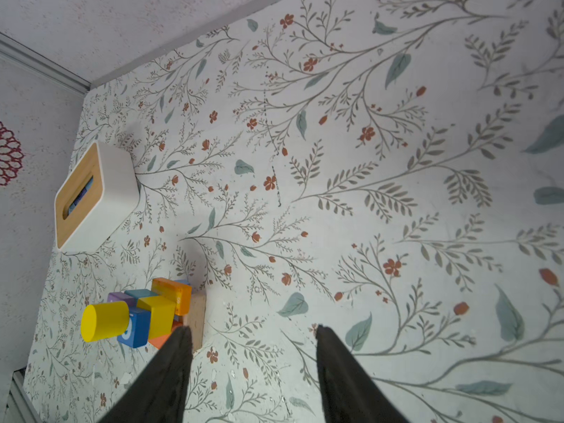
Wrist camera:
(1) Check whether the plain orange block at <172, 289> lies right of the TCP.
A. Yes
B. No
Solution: B
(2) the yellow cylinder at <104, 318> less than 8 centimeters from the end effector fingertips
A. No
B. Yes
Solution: A
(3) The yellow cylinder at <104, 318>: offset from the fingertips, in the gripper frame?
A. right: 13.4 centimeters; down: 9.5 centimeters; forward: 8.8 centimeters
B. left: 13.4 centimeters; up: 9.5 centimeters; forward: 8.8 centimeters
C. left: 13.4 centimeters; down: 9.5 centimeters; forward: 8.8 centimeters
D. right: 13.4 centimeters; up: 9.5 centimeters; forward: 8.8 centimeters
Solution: C
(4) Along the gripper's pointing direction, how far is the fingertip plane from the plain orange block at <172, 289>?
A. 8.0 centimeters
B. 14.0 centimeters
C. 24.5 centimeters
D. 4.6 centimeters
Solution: B
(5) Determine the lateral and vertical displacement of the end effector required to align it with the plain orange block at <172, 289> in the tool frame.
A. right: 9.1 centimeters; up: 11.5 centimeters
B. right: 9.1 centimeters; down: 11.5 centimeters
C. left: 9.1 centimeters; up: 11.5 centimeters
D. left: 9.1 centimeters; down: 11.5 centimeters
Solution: D
